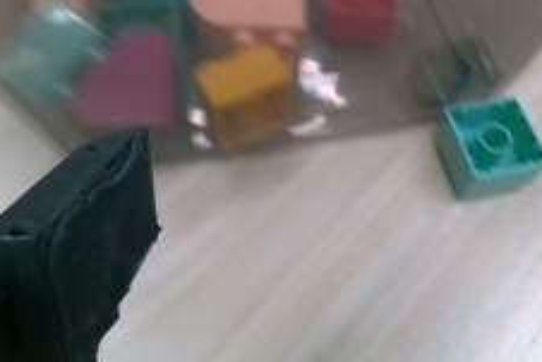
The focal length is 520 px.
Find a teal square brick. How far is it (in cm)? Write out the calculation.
Pixel: (492, 152)
Endpoints: (445, 162), (531, 125)
Size in the image = √((531 − 445)² + (162 − 125)²) = 94 px
Actual size ≈ 3.7 cm
Depth = focal length × actual size ÷ size in the image = 520 × 3.7 ÷ 94 = 20.5 cm
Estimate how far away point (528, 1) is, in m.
0.159
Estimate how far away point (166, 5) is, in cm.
12.9
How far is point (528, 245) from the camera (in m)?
0.202
